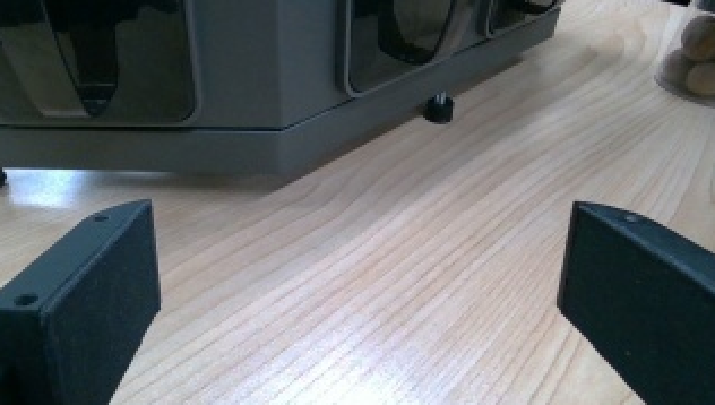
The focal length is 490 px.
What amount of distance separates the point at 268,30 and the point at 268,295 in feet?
0.291

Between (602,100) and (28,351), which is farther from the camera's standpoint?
(602,100)

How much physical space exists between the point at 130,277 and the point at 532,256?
0.511 ft

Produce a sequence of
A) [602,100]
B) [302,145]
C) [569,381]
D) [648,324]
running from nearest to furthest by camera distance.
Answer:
[648,324] → [569,381] → [302,145] → [602,100]

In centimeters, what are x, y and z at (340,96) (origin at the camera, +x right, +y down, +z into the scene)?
(-0.7, -4.3, 19.7)

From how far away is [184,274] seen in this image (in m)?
0.171

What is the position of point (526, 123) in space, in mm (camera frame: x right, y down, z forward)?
(92, -43, 277)

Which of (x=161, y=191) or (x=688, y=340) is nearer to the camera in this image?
(x=688, y=340)

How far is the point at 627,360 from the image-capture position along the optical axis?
86mm

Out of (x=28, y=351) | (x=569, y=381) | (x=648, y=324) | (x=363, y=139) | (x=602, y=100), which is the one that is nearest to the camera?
(x=28, y=351)

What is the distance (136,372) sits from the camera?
140 mm

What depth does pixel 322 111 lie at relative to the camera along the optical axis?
0.632 ft

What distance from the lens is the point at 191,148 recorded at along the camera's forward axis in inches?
7.12

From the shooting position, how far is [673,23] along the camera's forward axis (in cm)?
43.4

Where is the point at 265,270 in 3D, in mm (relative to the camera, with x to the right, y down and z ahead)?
(-33, 25, 177)

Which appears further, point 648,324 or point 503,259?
point 503,259

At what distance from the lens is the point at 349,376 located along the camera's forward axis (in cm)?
14.8

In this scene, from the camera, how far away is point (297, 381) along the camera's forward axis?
14.5 cm

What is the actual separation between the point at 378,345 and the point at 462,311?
0.033m

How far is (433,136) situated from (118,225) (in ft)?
0.643

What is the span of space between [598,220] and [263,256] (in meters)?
0.121

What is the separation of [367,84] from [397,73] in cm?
1.7

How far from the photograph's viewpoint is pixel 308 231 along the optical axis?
0.638 ft
